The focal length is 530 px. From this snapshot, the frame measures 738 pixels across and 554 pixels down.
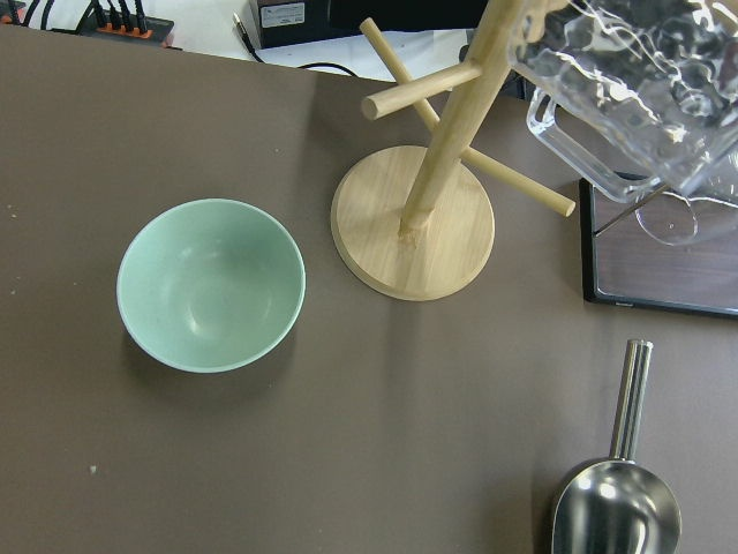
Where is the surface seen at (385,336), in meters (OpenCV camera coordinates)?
(0.013, 0.052, 0.453)

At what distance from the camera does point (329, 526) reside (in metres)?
0.402

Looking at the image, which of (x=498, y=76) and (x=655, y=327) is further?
(x=655, y=327)

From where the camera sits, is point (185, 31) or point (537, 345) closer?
point (537, 345)

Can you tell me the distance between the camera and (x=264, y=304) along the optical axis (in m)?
0.428

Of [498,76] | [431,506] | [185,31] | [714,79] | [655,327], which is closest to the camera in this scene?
[714,79]

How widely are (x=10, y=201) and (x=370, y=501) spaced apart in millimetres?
388

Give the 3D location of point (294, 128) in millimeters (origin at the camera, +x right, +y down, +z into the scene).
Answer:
(-72, -139, 505)

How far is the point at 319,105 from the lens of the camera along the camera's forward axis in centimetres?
51.6

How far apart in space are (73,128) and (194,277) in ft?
0.614

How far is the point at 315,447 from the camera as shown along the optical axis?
41.9 centimetres

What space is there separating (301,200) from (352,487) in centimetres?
24.7

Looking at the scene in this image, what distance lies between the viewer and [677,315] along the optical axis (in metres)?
0.493

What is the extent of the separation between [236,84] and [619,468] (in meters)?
0.467

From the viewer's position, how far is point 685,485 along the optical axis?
0.444m

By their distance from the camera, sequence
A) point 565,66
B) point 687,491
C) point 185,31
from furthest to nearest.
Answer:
point 185,31, point 687,491, point 565,66

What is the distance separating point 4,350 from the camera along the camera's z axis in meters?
0.413

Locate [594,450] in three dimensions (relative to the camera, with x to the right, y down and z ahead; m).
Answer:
(0.187, 0.146, 0.445)

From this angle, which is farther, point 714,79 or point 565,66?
point 565,66

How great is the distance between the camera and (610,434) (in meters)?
0.450

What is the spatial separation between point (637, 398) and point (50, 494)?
0.443 metres

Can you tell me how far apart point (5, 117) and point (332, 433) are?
1.315 feet

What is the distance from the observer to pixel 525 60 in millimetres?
236
